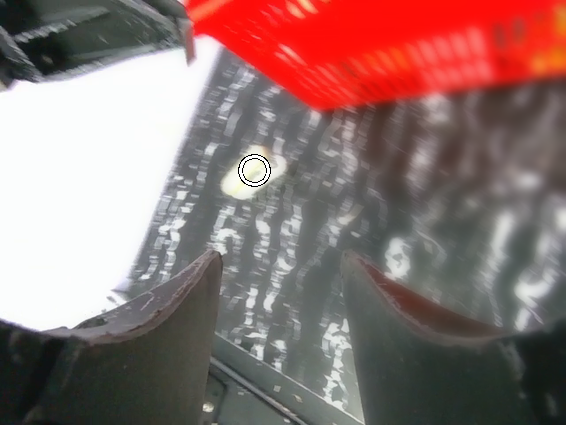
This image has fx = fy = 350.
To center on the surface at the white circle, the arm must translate left.
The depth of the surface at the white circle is 0.526 m.
